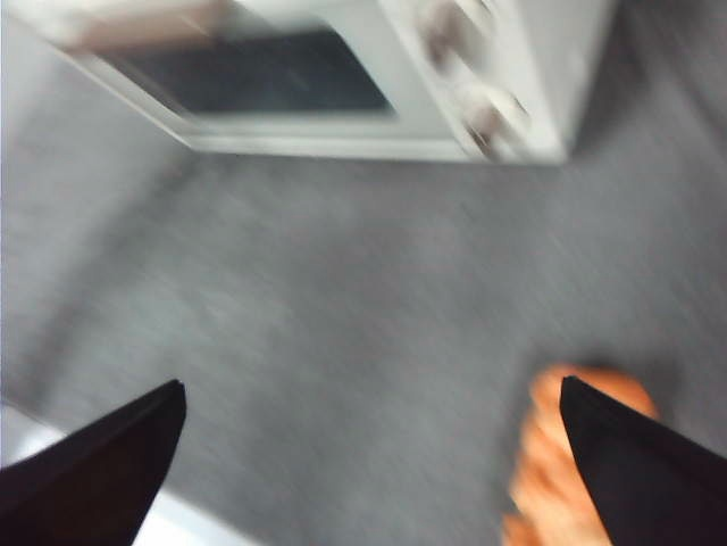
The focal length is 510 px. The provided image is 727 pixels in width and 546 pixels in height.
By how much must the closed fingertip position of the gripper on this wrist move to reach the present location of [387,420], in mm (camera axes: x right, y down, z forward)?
(9, 67, 208)

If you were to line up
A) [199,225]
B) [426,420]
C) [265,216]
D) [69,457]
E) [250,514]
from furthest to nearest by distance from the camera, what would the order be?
[199,225] > [265,216] > [250,514] > [426,420] > [69,457]

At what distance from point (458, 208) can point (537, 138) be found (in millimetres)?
82

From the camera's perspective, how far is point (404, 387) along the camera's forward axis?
0.334 metres

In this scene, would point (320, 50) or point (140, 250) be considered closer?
point (320, 50)

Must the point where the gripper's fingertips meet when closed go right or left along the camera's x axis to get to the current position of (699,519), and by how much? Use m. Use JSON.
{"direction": "right", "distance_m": 0.048}

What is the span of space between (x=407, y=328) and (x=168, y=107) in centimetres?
28.8

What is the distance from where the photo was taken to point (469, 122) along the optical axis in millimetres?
280

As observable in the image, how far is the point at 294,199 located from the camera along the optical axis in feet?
1.451

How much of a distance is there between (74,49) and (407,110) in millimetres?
212

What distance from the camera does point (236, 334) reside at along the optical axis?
1.371 ft

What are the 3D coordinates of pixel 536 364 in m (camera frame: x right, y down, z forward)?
(0.096, 0.055, 0.300)

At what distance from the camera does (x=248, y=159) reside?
491mm

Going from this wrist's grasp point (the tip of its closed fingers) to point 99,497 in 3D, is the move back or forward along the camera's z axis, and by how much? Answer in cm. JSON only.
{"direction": "back", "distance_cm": 3.3}

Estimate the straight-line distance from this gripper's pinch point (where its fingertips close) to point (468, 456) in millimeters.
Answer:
202

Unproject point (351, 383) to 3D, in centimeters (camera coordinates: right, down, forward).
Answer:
(-1.4, 7.8, 35.3)

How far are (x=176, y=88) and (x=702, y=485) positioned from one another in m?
0.443

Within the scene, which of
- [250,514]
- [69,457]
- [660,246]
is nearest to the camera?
[69,457]

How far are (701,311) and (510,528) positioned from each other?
153mm

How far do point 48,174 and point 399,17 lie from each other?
0.600 m

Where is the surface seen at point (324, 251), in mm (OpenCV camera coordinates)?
(-38, -15, 406)

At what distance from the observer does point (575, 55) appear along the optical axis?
28.8cm

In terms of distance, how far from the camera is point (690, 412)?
0.845ft

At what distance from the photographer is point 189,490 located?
1.264ft

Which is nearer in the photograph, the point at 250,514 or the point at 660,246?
the point at 660,246

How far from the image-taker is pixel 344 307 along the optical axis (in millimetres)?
378

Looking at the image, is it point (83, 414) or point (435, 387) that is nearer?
point (435, 387)
